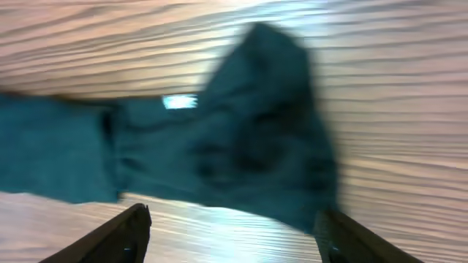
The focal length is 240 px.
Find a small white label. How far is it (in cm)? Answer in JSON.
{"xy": [179, 101], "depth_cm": 21.8}
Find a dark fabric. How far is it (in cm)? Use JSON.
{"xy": [235, 153], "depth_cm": 21.7}
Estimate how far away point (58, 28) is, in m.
0.222
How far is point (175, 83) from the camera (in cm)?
21.4
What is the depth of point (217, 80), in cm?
20.5
